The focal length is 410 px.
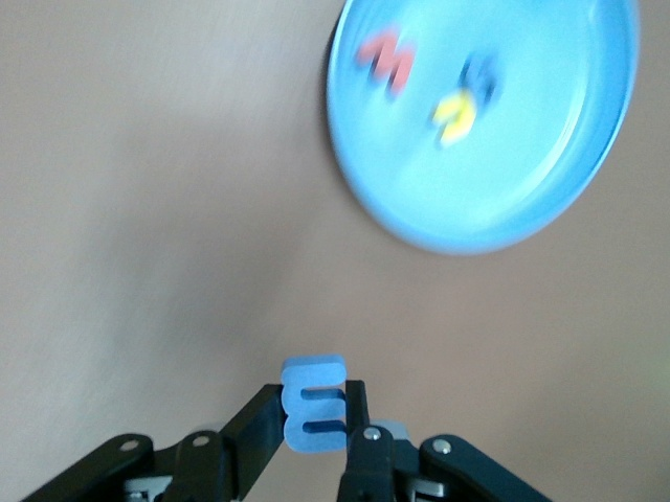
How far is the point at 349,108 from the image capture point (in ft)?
0.777

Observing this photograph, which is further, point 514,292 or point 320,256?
point 514,292

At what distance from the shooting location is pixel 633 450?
41.9 cm

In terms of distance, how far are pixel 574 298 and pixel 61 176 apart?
377 millimetres

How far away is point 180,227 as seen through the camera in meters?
0.248

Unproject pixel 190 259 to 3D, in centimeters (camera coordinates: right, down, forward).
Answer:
(-9.3, 0.5, 25.5)

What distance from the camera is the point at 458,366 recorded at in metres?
0.331

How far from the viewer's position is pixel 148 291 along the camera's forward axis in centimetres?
25.6

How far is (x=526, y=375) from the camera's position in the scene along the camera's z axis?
352 millimetres

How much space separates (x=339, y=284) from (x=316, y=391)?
13.8 cm

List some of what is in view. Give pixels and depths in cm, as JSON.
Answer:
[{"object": "sky-blue plate", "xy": [544, 158], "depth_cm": 27.7}]

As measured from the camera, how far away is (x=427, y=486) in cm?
10.4

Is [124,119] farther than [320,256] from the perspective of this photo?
No

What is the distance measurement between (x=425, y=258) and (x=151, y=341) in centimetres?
19.6

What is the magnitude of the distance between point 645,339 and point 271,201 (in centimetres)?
36.2

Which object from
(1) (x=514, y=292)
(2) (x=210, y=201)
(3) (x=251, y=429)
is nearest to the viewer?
(3) (x=251, y=429)

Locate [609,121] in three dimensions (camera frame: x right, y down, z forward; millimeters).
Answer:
(180, -86, 265)

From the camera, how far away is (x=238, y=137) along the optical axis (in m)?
0.238
